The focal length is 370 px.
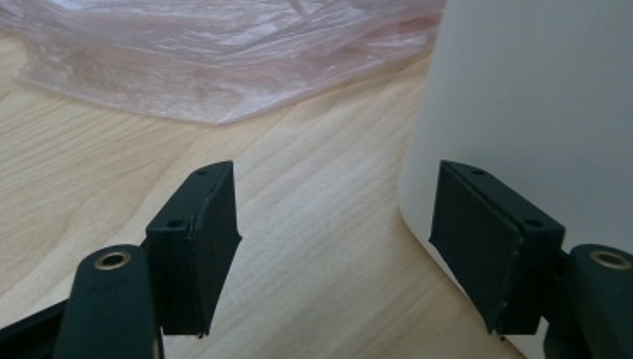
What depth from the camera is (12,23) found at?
0.234 meters

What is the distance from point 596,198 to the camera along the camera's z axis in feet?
0.277

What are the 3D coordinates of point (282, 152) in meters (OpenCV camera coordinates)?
(-0.016, -0.013, 0.175)

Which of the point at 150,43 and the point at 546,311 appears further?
the point at 150,43

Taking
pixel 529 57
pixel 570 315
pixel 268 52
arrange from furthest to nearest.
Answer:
pixel 268 52
pixel 529 57
pixel 570 315

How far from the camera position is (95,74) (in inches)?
8.08

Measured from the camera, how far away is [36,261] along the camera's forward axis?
0.140 meters

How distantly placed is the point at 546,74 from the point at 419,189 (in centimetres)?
5.3

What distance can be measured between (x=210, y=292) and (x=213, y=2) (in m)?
0.229

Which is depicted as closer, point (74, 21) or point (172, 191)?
point (172, 191)

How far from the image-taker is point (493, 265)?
0.259ft

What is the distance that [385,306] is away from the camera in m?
0.134

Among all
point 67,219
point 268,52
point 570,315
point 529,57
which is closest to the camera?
point 570,315

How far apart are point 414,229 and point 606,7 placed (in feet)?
0.301

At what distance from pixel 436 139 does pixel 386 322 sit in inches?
2.58

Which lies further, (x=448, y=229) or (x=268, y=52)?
(x=268, y=52)

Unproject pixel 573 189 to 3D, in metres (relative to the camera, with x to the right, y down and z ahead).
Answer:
(0.058, 0.002, 0.085)

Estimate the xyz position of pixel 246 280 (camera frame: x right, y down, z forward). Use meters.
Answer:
(-0.026, 0.038, 0.138)

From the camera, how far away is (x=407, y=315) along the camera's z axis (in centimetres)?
13.2

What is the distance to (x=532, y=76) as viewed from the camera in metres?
0.093

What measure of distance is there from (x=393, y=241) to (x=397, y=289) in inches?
0.77

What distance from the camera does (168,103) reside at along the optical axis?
19.2cm
